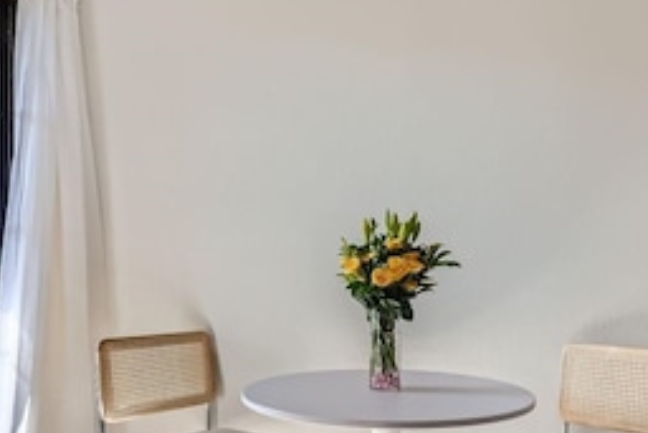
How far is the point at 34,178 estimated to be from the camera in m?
2.36

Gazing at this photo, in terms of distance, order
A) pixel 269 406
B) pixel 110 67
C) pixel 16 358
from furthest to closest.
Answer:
pixel 110 67 > pixel 16 358 > pixel 269 406

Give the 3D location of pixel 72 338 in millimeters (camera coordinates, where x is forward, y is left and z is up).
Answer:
(2419, 895, -442)

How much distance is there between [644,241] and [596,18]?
31.1 inches

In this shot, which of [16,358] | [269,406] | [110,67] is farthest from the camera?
[110,67]

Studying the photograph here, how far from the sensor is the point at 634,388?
6.85ft

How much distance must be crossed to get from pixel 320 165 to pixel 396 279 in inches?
29.9

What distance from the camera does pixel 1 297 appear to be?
7.58ft

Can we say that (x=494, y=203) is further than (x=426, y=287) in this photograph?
Yes

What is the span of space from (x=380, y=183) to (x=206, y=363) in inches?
35.8

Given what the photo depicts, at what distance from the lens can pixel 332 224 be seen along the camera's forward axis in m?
2.49

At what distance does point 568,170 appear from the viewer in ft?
7.77

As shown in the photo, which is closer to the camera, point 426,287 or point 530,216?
point 426,287

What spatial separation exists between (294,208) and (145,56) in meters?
0.83

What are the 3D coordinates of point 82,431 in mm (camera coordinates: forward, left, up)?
(2437, 875, -788)

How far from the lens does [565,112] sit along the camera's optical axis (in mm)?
2386

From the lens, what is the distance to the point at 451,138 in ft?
8.02

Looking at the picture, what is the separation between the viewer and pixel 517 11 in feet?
8.00

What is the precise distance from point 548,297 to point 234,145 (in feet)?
4.16

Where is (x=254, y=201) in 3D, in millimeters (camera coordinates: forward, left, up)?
(2560, 257, 47)

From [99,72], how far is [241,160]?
0.67 metres

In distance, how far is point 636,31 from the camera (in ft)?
7.77
